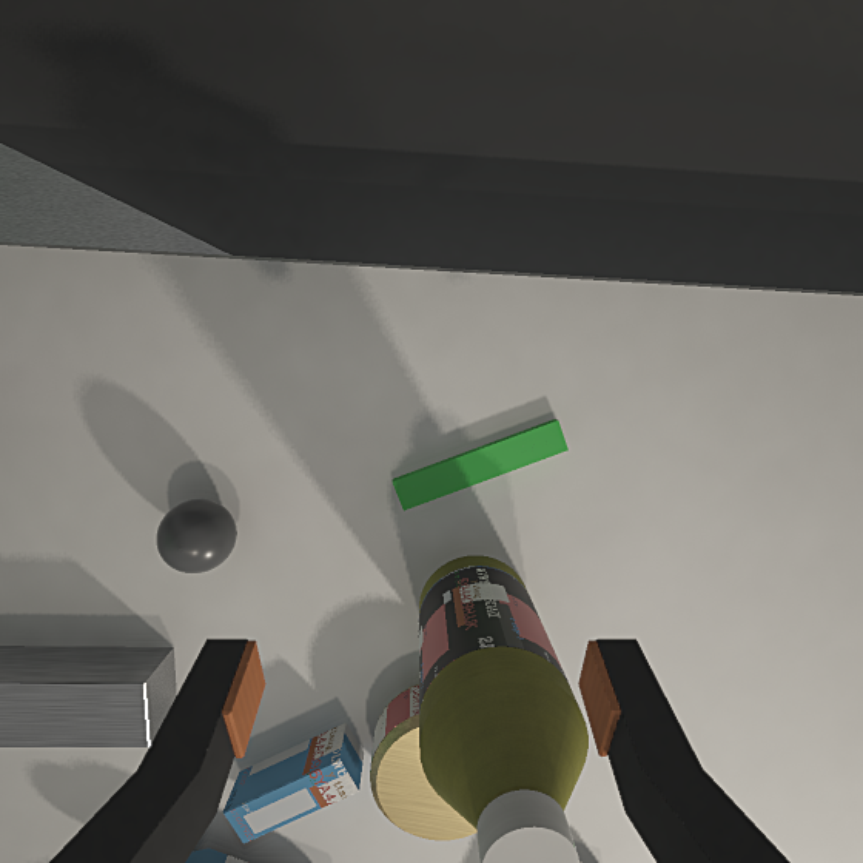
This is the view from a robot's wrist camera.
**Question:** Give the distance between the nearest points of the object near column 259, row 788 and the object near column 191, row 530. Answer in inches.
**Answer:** 5 inches

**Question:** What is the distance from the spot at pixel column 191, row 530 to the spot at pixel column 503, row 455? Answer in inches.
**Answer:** 7 inches

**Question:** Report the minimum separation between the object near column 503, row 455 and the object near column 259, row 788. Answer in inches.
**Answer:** 6 inches

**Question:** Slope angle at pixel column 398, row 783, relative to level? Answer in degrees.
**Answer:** 0 degrees

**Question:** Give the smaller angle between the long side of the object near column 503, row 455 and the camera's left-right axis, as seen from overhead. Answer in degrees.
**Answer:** 20 degrees

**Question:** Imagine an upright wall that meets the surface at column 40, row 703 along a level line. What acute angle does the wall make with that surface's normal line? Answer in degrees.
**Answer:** 0 degrees

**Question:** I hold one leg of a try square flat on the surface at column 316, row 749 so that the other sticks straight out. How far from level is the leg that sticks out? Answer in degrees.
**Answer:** 0 degrees

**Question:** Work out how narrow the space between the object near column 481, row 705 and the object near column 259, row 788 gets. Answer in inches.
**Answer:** 3 inches

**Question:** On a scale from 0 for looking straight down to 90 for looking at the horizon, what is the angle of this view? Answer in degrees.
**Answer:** 10 degrees

